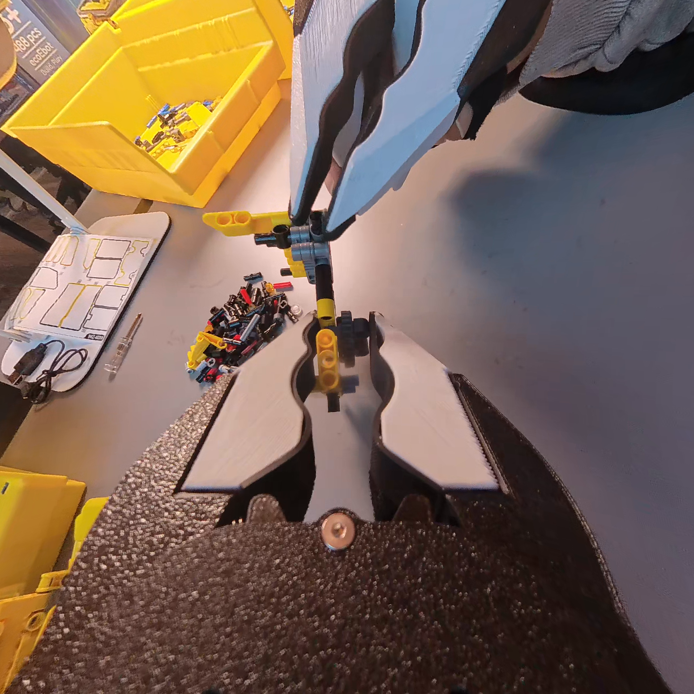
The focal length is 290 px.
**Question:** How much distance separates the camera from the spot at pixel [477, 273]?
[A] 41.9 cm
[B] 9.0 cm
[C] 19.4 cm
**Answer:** [C]

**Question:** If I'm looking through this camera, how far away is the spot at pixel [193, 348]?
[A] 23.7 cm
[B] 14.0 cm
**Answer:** [A]

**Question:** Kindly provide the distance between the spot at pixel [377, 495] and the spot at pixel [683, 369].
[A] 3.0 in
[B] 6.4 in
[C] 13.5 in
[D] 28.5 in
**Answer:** [B]

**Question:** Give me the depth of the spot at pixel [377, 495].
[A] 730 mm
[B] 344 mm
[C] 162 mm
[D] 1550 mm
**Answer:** [C]

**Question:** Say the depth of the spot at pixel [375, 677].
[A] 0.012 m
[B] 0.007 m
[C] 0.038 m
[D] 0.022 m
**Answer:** [C]

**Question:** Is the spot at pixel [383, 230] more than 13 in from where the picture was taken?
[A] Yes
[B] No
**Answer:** [B]

